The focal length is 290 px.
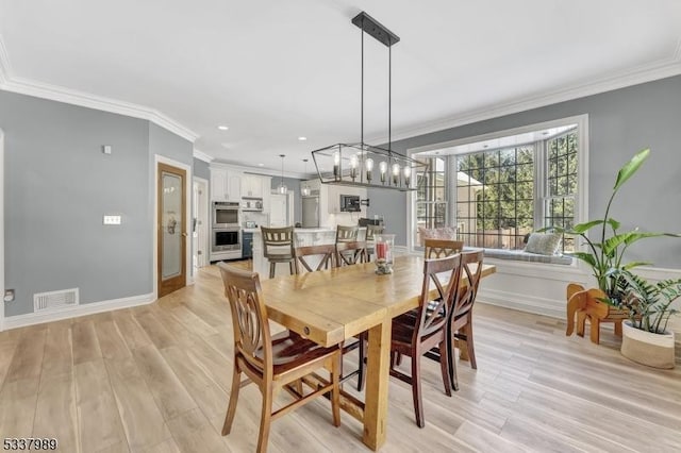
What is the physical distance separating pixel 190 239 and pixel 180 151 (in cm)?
145

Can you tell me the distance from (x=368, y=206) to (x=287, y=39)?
3.37 m

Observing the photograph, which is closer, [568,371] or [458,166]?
[568,371]

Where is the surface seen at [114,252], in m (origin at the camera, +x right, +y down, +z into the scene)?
(-2.85, 0.33, 3.60)

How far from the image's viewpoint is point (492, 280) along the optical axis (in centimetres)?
377

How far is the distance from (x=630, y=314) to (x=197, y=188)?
730cm

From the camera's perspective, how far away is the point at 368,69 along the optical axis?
2715 mm

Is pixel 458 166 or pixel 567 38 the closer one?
pixel 567 38

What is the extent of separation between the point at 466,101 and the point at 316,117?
6.42 ft

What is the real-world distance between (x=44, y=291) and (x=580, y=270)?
5923mm

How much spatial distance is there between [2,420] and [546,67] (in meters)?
4.81

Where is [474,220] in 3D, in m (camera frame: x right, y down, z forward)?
(2.18, -0.10, 4.67)

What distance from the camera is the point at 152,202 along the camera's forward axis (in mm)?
3906

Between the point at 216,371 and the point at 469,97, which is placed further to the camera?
the point at 469,97

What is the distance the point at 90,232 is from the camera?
3.44 metres

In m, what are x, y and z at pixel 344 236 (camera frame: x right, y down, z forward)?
(0.05, 0.14, 3.93)

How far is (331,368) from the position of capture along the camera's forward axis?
1.58 meters

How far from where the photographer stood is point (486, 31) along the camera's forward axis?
7.08 ft

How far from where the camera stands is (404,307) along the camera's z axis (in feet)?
5.03

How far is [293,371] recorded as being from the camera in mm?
1387

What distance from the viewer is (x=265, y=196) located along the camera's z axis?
7875 mm

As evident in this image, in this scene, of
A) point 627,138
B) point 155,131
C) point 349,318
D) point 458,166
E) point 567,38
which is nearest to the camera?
point 349,318

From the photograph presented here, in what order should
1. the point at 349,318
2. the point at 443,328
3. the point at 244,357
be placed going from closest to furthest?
the point at 349,318 < the point at 244,357 < the point at 443,328
